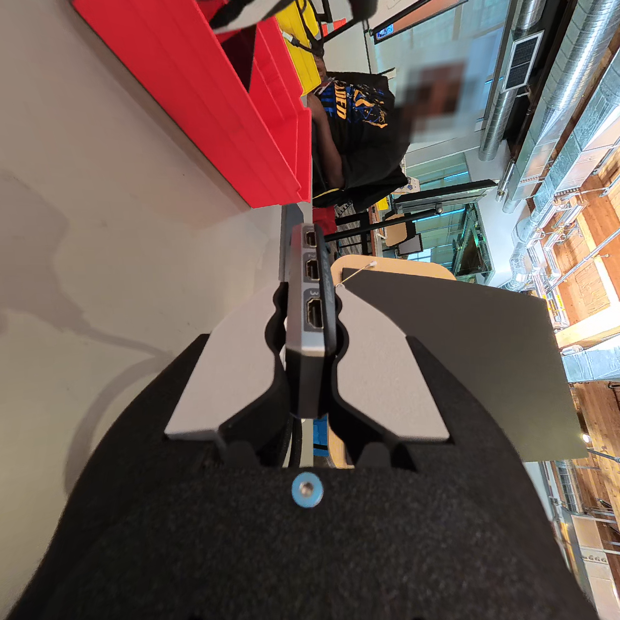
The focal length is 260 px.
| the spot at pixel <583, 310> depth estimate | 4.1 m |
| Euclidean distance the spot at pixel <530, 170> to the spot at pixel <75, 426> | 5.6 m |
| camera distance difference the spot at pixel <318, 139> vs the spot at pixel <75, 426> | 1.0 m |
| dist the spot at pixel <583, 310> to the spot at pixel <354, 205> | 4.8 m |
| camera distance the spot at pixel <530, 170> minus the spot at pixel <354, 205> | 2.5 m |
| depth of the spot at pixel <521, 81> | 3.9 m |
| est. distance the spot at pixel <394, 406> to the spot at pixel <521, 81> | 6.0 m |
